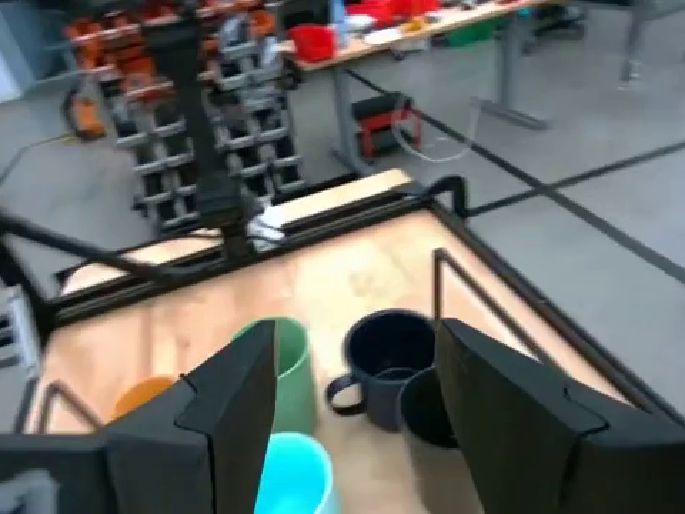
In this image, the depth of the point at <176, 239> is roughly 3.1 feet.
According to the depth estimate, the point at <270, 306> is 2.4 feet from the camera.
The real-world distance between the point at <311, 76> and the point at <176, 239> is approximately 12.8 feet.
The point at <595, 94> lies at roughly 10.6 feet from the camera.
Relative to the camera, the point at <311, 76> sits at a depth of 14.7 feet.
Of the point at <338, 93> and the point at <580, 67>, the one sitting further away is the point at <580, 67>.
